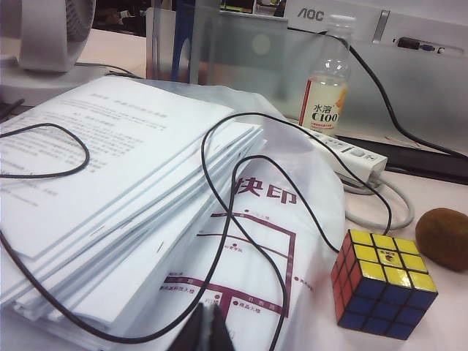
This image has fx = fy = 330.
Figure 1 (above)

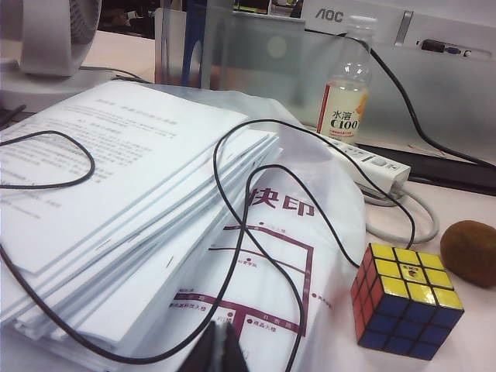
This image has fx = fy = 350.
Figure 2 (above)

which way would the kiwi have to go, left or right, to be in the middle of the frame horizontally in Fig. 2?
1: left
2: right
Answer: 1
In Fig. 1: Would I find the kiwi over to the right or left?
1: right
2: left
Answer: 1
